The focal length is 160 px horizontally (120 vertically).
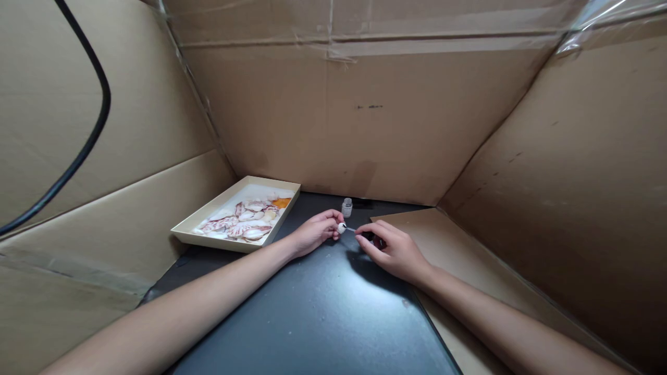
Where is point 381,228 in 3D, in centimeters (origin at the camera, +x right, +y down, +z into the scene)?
(8.5, 9.1, 26.2)

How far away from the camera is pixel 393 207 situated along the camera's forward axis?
1.574 feet

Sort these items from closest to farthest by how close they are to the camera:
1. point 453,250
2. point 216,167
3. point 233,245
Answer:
point 233,245 < point 453,250 < point 216,167

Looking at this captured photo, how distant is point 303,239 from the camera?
0.885 ft

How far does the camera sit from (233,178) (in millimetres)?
455

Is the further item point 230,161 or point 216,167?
point 230,161

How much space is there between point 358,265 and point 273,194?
1.035 feet

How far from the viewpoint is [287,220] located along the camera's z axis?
40.4 centimetres

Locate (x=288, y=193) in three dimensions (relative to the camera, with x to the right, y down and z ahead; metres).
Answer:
(-0.119, 0.030, 0.485)

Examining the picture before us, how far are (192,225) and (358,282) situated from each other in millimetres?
340

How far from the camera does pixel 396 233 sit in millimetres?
250

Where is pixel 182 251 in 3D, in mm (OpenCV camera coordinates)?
(-274, 163, 306)

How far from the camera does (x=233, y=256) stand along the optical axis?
0.322 meters

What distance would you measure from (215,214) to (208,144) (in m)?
0.210

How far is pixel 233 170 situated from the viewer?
1.548ft

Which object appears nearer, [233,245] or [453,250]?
[233,245]

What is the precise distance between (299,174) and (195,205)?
0.785 ft

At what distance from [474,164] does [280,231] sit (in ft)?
1.459

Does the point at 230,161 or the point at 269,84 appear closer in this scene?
the point at 269,84

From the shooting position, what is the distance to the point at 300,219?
0.402 meters

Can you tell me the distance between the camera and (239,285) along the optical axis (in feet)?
0.707

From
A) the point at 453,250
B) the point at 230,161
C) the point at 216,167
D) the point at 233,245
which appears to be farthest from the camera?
the point at 230,161

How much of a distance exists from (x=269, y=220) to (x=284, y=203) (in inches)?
2.78
